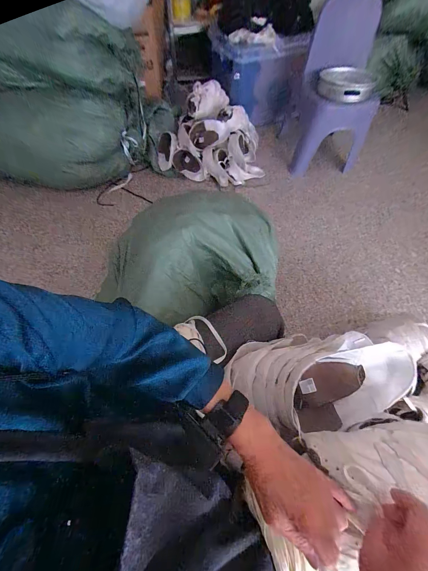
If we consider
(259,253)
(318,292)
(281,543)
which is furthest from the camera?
(318,292)

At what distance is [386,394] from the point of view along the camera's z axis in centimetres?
40.6

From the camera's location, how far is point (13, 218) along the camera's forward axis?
1128 mm

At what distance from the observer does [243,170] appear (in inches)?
52.12

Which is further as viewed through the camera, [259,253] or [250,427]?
[259,253]

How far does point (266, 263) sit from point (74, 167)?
119.1 cm

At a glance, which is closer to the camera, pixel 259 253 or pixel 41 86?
pixel 259 253

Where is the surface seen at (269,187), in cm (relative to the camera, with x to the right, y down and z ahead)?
(29.1, -50.8, 132.0)

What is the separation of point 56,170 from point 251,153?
1083mm

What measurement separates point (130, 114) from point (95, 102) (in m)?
0.199

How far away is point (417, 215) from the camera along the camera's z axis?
1281mm

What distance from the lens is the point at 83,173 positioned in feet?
4.305

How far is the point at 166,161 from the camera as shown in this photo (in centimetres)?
143.4

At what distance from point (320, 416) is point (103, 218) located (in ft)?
3.982

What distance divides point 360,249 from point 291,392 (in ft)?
3.241

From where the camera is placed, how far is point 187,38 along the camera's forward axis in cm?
147.2

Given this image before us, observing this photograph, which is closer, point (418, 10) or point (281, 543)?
point (281, 543)

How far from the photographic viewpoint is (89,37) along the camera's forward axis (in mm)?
1176

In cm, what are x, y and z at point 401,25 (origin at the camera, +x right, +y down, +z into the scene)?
(102.2, -140.4, 145.5)

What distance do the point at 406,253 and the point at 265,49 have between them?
127.9 cm

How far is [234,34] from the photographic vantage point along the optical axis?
1.393 meters

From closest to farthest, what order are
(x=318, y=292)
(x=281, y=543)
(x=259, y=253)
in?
(x=281, y=543) < (x=259, y=253) < (x=318, y=292)

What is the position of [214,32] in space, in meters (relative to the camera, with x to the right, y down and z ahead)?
(-0.001, -1.275, 1.313)
